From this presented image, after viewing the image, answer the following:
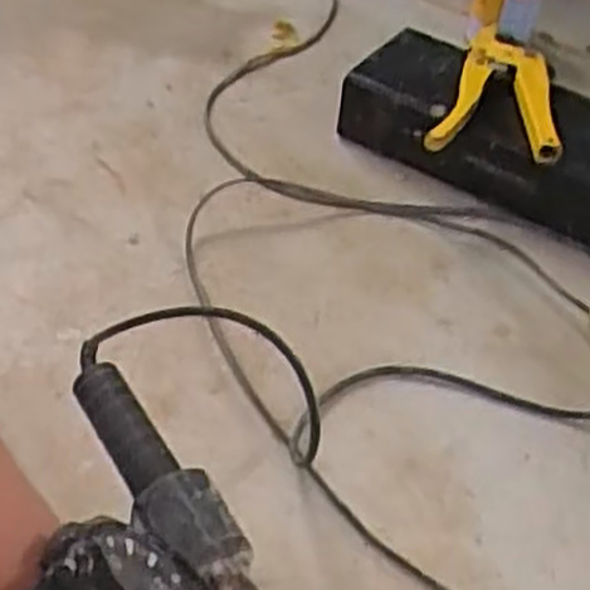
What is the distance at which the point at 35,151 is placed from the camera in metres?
1.012

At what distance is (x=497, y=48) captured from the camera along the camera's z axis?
3.463ft

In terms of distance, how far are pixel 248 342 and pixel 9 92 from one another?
0.454 metres

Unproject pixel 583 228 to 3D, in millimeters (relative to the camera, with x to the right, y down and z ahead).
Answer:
(286, -66, 965)

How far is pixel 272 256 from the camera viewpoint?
0.916 metres

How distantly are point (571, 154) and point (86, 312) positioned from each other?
0.507 metres

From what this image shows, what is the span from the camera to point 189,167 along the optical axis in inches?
40.08

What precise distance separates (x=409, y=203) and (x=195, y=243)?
0.241 m

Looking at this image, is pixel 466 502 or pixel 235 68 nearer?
pixel 466 502

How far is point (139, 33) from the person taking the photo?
116.3 cm

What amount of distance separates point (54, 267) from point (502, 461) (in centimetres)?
42.9

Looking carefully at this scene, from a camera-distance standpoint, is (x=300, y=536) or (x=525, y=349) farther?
(x=525, y=349)

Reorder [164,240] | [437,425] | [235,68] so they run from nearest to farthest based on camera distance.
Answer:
[437,425] → [164,240] → [235,68]

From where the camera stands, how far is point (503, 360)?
84.9 cm

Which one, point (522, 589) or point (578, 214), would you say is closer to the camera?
point (522, 589)

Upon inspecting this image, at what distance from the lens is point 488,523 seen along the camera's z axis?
73.7cm

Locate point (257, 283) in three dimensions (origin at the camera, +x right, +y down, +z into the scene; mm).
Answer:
(-35, -11, 898)

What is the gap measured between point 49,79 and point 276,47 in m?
0.288

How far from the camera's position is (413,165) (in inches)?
41.95

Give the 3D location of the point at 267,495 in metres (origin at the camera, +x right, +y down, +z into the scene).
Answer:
(-0.021, 0.149, 0.724)

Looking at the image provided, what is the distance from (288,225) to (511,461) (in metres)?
0.324

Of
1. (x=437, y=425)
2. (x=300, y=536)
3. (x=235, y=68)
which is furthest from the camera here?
(x=235, y=68)

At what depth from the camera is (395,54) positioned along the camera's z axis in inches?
43.69
